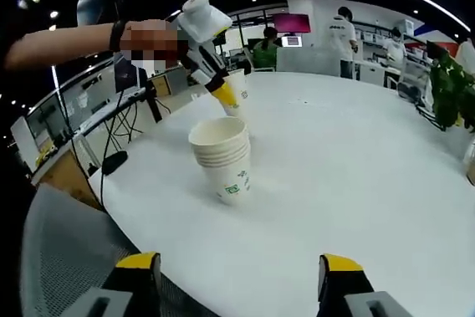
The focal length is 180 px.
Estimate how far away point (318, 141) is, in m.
0.359
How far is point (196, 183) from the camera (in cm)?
32.1
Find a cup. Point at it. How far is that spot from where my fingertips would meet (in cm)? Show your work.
Where the fingertips would meet: at (253, 241), depth ≈ 12.8 cm
Cup: at (225, 155), depth ≈ 20.0 cm
Ahead = object depth - fingertip depth = 20.0 - 12.8 = 7.2 cm
Right of the fingertips ≈ -2.6 cm
Down from the fingertips ≈ -7.2 cm
Distance = √(ahead² + right² + down²) = √(7.2² + (-2.6)² + (-7.2)²) = 10.5 cm
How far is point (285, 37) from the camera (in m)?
2.338
